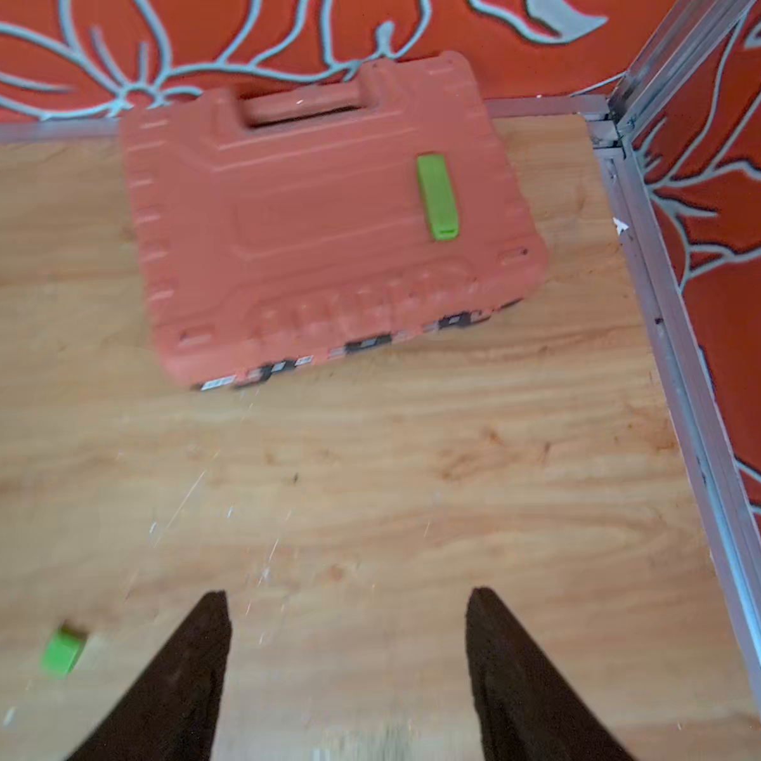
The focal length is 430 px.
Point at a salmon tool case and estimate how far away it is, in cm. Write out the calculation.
Position in the image: (334, 226)
Endpoints: (140, 260), (509, 166)
Apparent size = √((509 − 140)² + (260 − 166)²) = 381 px
Real size ≈ 25.9 cm
Distance from the camera = focal length × real size ÷ apparent size = 430 × 25.9 ÷ 381 = 29.2 cm
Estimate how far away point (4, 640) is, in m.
0.260
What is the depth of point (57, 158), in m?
0.352
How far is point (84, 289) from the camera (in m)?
0.322
